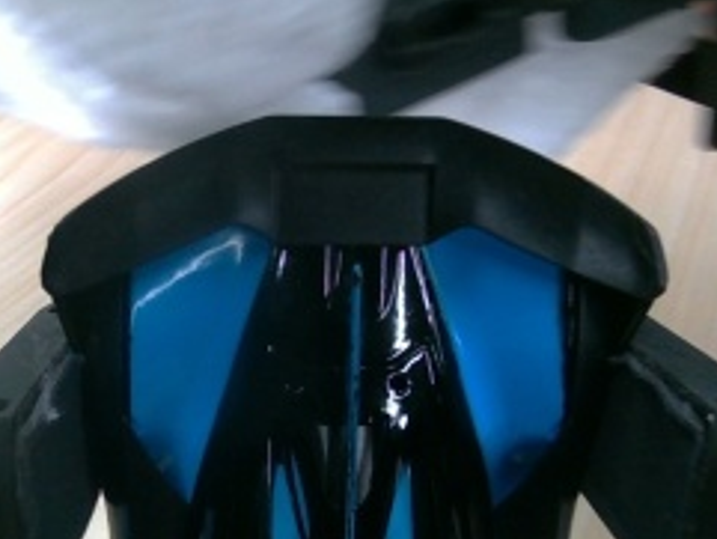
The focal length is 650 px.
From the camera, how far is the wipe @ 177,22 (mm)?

83 mm.

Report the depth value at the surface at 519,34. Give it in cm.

9.3 cm.

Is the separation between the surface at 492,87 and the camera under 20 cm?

Yep.

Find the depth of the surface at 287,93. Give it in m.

0.090 m.

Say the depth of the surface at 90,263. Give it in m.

0.071 m.

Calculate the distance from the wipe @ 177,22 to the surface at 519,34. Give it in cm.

4.6 cm.

